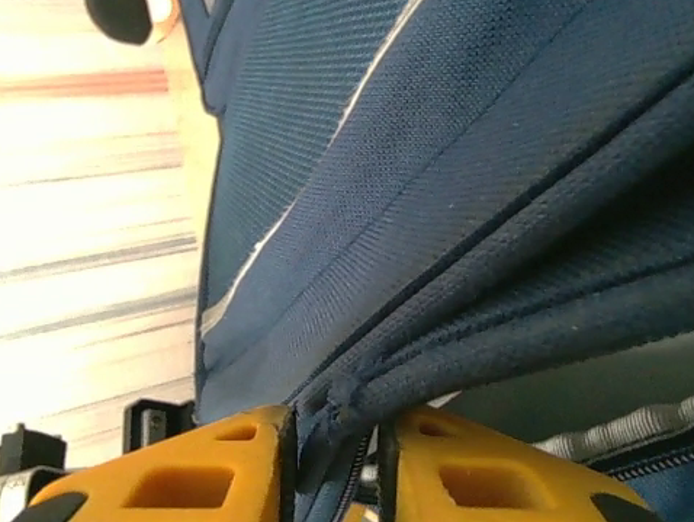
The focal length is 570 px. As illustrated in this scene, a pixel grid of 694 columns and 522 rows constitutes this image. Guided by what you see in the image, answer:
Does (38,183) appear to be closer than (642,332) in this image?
No

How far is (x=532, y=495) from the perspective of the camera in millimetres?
67

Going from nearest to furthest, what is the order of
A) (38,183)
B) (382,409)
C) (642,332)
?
(642,332) < (382,409) < (38,183)

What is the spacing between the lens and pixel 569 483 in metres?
0.067

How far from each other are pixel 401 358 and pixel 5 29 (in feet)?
2.666

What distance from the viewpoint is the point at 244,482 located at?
0.068 metres

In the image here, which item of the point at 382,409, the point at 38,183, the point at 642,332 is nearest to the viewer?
the point at 642,332

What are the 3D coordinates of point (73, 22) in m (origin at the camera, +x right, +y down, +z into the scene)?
(-0.363, -0.315, 0.724)

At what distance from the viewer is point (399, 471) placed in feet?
0.231

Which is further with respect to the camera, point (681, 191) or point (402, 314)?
point (402, 314)

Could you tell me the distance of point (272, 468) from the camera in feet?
0.231

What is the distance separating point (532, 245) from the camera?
0.063m

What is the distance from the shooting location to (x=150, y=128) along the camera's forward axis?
765mm

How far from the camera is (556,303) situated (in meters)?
0.063

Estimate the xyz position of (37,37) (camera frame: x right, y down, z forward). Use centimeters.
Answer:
(-40.0, -28.8, 70.5)

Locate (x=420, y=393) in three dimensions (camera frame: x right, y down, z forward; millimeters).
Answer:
(9, 16, 71)

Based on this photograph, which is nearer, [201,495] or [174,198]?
[201,495]

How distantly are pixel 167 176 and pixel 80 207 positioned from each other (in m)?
0.119

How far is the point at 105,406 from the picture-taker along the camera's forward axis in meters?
0.737

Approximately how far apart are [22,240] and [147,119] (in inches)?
8.77

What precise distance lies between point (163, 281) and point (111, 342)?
0.102 m

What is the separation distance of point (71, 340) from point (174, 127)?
1.029 feet

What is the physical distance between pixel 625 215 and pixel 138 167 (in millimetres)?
774
